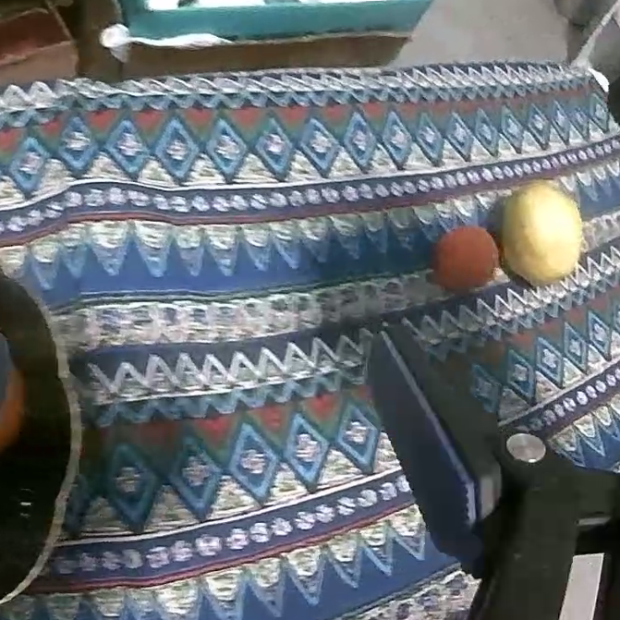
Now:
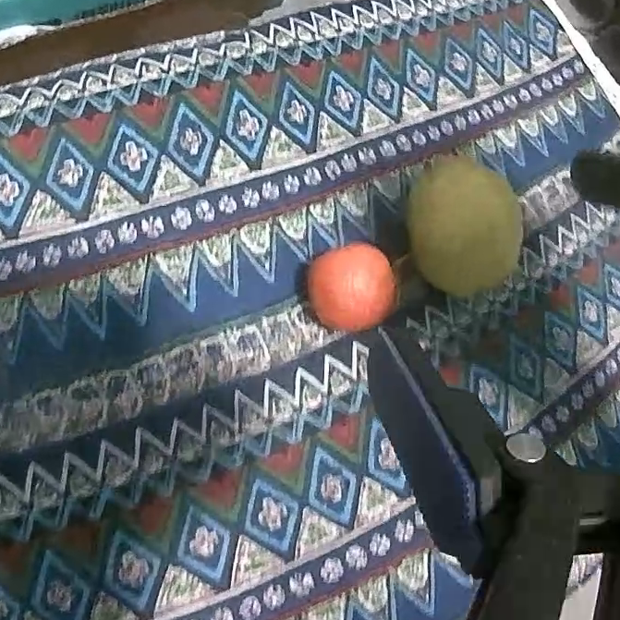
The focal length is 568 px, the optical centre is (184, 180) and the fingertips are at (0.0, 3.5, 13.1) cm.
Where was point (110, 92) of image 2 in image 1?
[306, 93]
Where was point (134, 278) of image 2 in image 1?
[316, 229]
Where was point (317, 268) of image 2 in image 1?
[444, 243]
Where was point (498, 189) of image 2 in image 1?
[572, 211]
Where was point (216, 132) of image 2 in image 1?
[377, 137]
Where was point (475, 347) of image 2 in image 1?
[541, 326]
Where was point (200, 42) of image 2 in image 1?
[362, 72]
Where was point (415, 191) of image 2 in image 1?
[510, 203]
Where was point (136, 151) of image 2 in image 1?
[322, 139]
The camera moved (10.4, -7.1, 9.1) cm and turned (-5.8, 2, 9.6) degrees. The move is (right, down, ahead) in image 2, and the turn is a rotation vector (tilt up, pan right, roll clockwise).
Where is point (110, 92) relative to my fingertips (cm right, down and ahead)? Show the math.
In image 1: (306, 93)
Lens distortion: small
Without the rotation = (306, 93) rotated by (5.8, -2, -9.6) degrees = (267, 16)
Shift in x = 267 - 110 = 157 px
Pixels from centre = 267 - 184 = 83 px
Depth = (focal length * move right - pixels from centre * move ahead) / shift = (568 * 10.4 - 83 * 9.1) / 157 = (5907.2 - 755.3) / 157 = 5151.9 / 157 = 32.8 cm
Right of the camera: about -4.4 cm
Down from the camera: about -5.2 cm
From the fingertips = (right, down, depth) - fingertips = (-4.4, -5.2, 32.8) - (0.0, 3.5, 13.1) = (-4.4, -8.7, 19.7) cm
Would the fingertips close on that exact spot? no
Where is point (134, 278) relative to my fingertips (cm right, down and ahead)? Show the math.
In image 1: (316, 229)
Lens distortion: small
Without the rotation = (316, 229) rotated by (5.8, -2, -9.6) degrees = (297, 151)
Shift in x = 297 - 134 = 163 px
Pixels from centre = 297 - 184 = 113 px
Depth = (focal length * move right - pixels from centre * move ahead) / shift = (568 * 10.4 - 113 * 9.1) / 163 = (5907.2 - 1028.3) / 163 = 4878.9 / 163 = 29.9 cm
Right of the camera = (x - centre x) * depth / focal length = (134 - 184) * 29.9 / 568 = -2.6 cm
Down from the camera = (y - centre y) * depth / focal length = (278 - 180) * 29.9 / 568 = 5.2 cm
From the fingertips = (right, down, depth) - fingertips = (-2.6, 5.2, 29.9) - (0.0, 3.5, 13.1) = (-2.6, 1.7, 16.8) cm
Would the fingertips close on that exact spot? no
